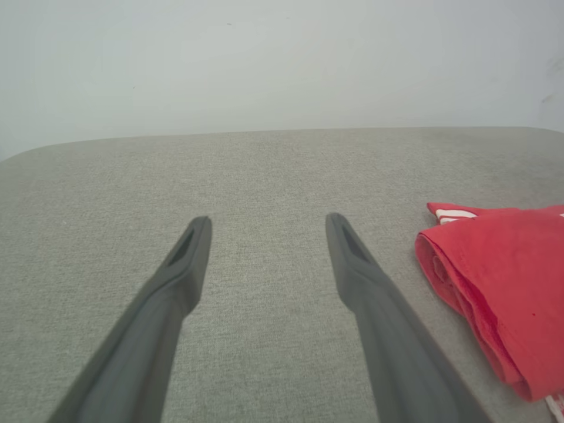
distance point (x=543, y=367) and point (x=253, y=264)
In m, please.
0.196m.

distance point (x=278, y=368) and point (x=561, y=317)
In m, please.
0.185m.

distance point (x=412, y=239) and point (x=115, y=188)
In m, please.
0.321m.

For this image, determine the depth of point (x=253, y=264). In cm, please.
24.0cm.

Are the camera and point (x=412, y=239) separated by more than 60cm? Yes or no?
No.

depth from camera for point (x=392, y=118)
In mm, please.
709mm.

